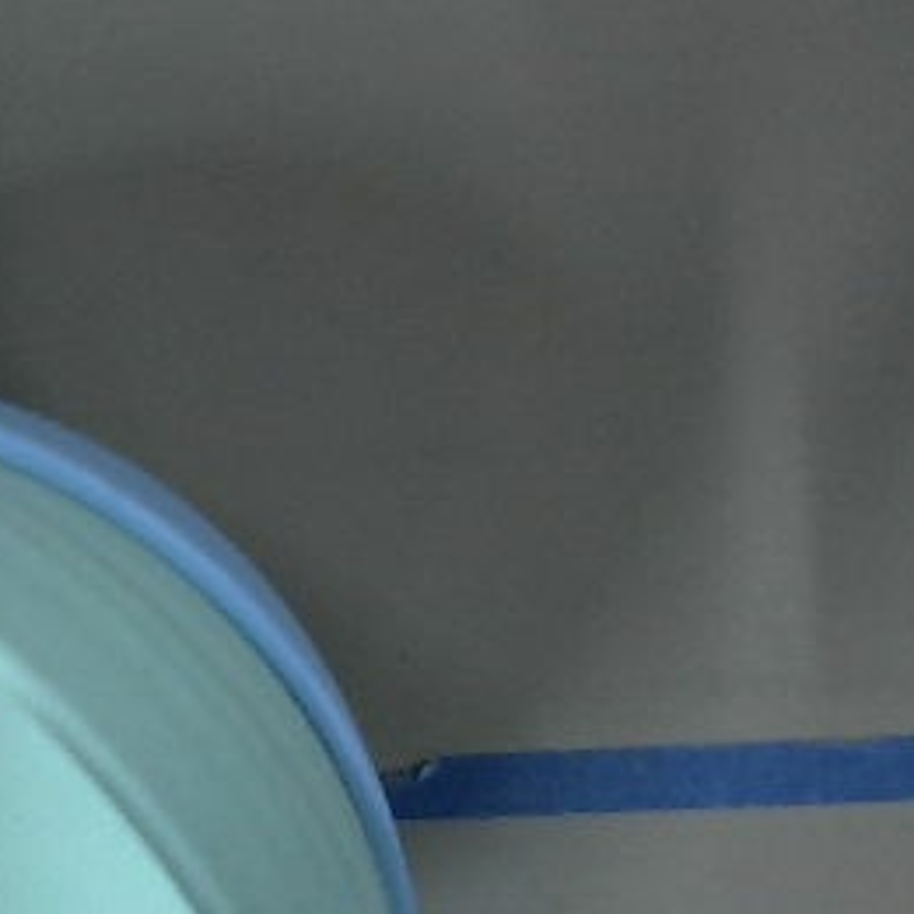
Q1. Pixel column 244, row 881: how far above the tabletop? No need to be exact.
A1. roughly 72mm

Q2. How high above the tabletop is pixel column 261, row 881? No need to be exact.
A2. roughly 69mm

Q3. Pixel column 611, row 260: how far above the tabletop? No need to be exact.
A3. roughly 0mm

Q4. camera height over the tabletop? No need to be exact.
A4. roughly 200mm

